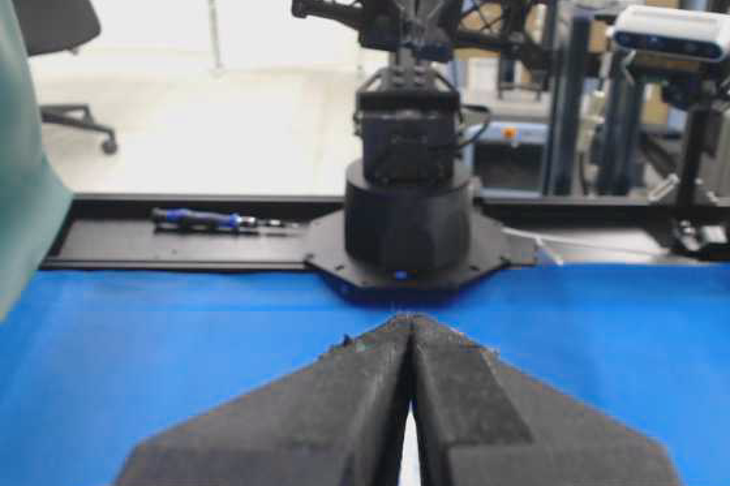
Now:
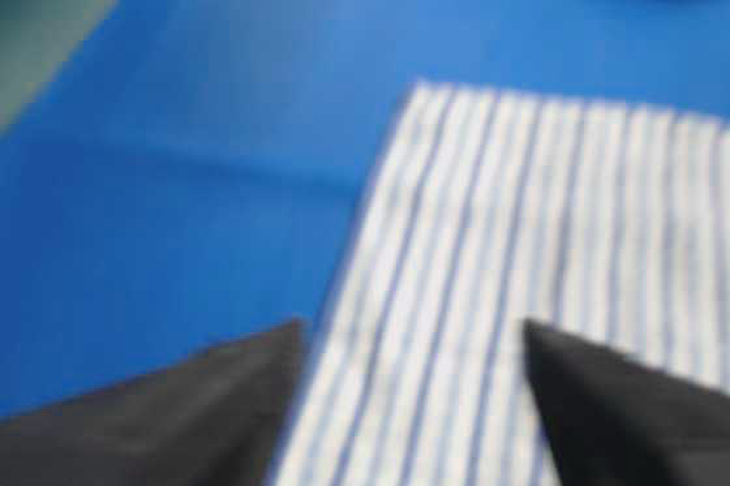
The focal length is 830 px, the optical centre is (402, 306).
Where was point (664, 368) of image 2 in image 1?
moved
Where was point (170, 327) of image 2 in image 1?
out of view
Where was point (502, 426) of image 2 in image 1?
out of view
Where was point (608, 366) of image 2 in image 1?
on the gripper
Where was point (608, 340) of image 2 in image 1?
moved
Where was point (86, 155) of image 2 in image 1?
out of view
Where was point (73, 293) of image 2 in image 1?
out of view
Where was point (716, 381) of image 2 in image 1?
moved
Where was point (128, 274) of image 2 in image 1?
out of view
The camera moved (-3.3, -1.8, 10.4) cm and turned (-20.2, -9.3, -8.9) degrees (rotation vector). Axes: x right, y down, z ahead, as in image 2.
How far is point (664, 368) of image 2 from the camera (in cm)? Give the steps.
In image 1: it moved, so can't triangulate
Depth ≈ 12.5 cm
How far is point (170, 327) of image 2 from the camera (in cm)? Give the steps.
In image 1: out of view, so can't triangulate
Depth ≈ 38.2 cm
